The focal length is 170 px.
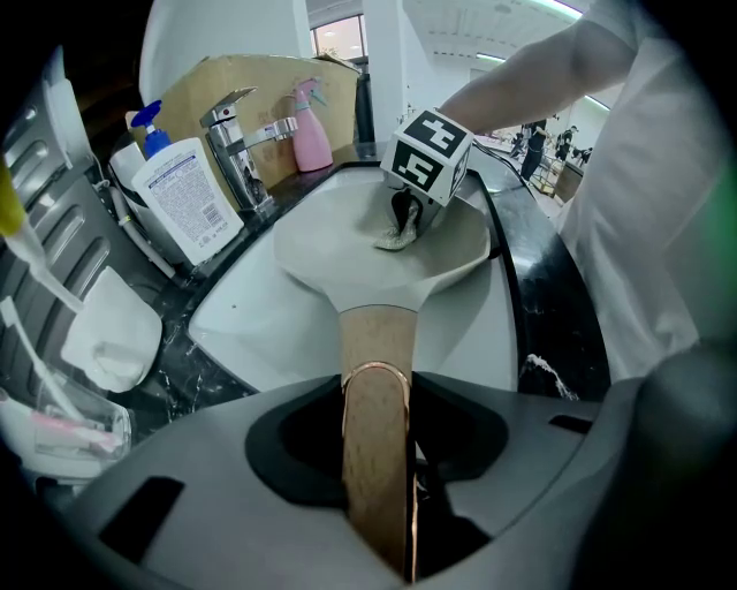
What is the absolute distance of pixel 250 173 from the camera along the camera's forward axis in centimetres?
21.4

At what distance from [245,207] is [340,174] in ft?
0.721

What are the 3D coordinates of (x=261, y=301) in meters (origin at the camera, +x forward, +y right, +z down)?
(0.184, -0.126, 0.011)

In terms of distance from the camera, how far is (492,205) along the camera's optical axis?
0.199 meters

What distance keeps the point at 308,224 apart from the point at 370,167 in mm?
227

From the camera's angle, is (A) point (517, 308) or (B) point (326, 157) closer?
(A) point (517, 308)

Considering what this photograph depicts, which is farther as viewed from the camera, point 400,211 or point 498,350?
point 400,211

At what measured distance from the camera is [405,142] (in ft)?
0.434

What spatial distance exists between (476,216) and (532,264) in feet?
0.387

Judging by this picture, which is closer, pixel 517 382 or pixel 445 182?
pixel 517 382

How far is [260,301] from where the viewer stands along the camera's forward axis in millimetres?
185

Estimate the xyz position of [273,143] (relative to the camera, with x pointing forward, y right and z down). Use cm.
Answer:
(26.9, -20.1, -30.9)

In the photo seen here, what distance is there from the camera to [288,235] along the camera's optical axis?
0.234 meters

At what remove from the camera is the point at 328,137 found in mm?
413

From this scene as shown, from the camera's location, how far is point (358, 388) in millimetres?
80

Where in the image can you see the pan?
(341,241)

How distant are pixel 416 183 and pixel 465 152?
0.063 meters

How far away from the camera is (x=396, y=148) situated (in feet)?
0.479
